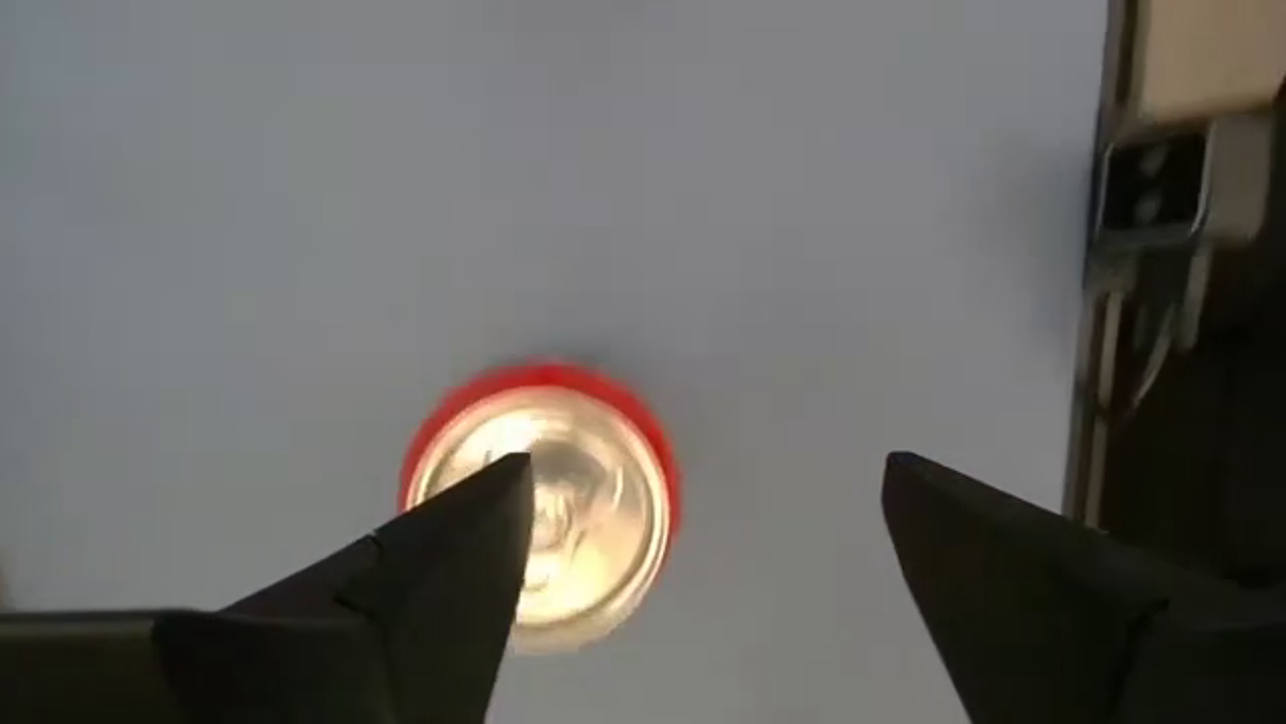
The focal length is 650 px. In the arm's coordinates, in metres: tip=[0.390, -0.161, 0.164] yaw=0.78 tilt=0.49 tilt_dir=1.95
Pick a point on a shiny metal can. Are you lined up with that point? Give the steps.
Shiny metal can: pixel (547, 411)
Where the gripper would land: (648, 466)
Offset right in the image ≈ -0.025 m
Offset up in the image ≈ 0.013 m
Image right, in the arm's axes = (cos(yaw), sin(yaw)) = (cos(0.78), sin(0.78)) = (0.711, 0.703)
Image up, in the arm's axes = (-sin(yaw), cos(yaw)) = (-0.703, 0.711)
Move = offset right × image right + offset up × image up = -0.025 × (0.711, 0.703) + 0.013 × (-0.703, 0.711) = (-0.027, -0.008) m
New position = tip + move = (0.390, -0.161) + (-0.027, -0.008) = (0.363, -0.169) m
Length of the move = √((-0.027)² + (-0.008)²) = 0.028 m
Lined up (within 0.02 m)? 0.028 ≥ 0.02, so no
